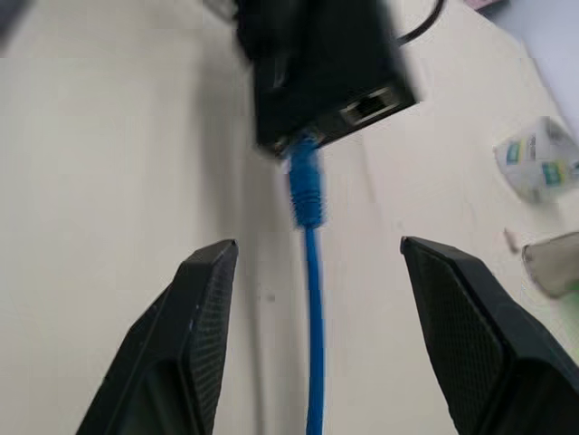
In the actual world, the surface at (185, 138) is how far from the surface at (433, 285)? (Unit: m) roughly 0.159 metres
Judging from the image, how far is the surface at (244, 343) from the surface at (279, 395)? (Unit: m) Close to 0.030 metres.
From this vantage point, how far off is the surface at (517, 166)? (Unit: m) The surface at (517, 166) sits about 0.415 metres away.
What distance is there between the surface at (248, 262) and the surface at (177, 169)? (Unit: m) Straight line: 0.062 metres.
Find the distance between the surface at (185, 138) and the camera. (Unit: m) 0.199 metres from the camera.
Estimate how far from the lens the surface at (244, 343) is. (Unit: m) Roughly 0.175 metres.
